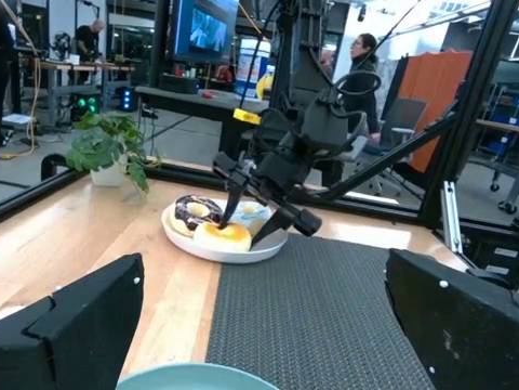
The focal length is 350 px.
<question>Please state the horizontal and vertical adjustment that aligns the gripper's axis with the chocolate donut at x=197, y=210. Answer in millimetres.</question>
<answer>left 62 mm / down 147 mm</answer>
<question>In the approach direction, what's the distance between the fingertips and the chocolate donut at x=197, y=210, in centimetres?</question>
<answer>40.8 cm</answer>
